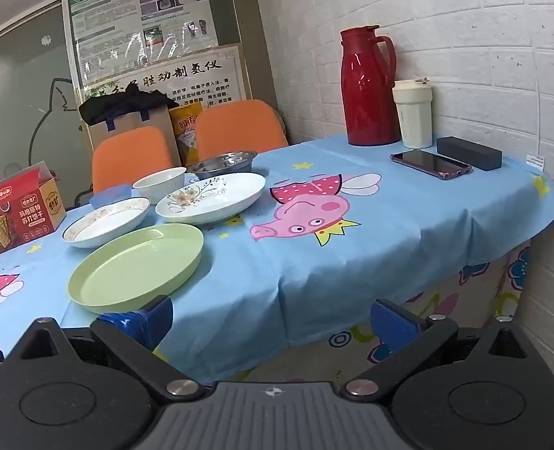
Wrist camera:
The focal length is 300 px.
### Can you tell me which is farther away, the spot at pixel (325, 158) or the green plate at (136, 267)?
Options: the green plate at (136, 267) | the spot at pixel (325, 158)
the spot at pixel (325, 158)

### Need depth of the black box at (469, 153) from the camera.
Options: 85.6 cm | 45.8 cm | 24.5 cm
45.8 cm

### Tell me the distance between the camera and the red thermos at (370, 86).
Options: 64.2 cm | 14.9 cm | 30.9 cm | 7.2 cm
64.2 cm

### How much distance separates the camera from the spot at pixel (92, 37)?
Options: 121.0 cm | 31.9 cm | 62.1 cm | 16.4 cm
121.0 cm

### What is the distance between the camera and the red cracker box at (14, 214)?
Options: 168.0 cm | 113.1 cm | 76.2 cm | 51.3 cm
51.3 cm

